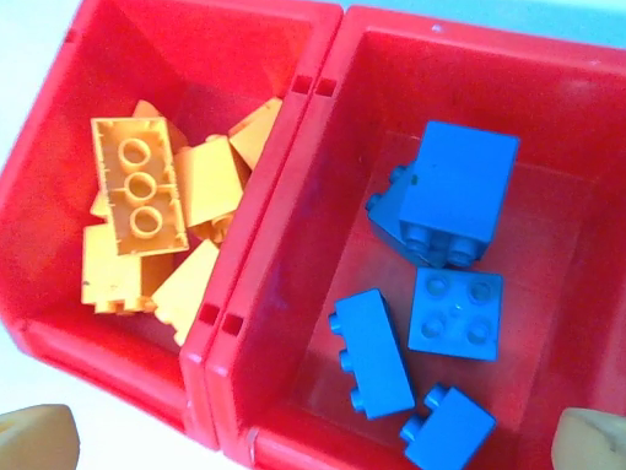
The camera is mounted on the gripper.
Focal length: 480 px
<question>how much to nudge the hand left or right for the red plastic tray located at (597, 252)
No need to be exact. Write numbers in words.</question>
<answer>ten centimetres to the right</answer>
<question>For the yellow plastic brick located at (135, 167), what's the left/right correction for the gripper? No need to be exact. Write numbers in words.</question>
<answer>eight centimetres to the left</answer>
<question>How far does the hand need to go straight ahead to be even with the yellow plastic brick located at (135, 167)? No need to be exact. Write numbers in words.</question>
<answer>fourteen centimetres</answer>
